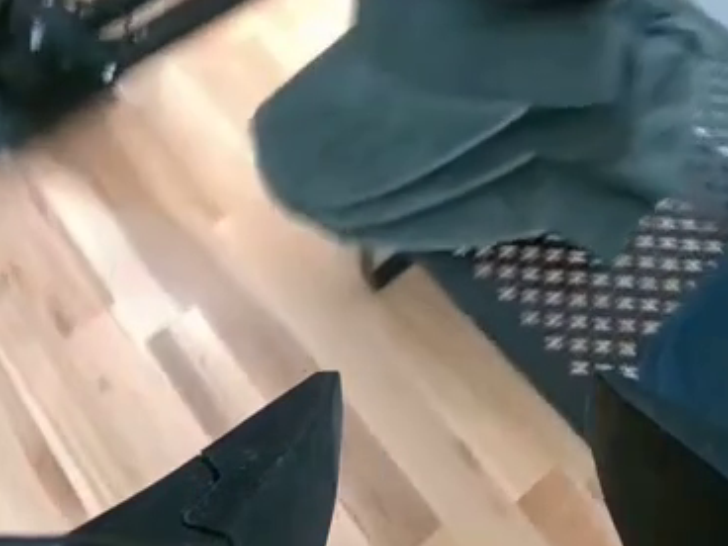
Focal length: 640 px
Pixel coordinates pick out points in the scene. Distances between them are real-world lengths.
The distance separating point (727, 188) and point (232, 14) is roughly 45.1 centimeters.
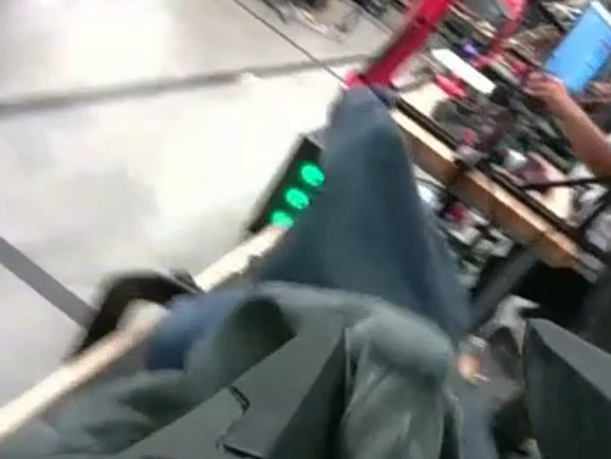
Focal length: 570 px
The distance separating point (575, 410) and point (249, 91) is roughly 350.2 centimeters.
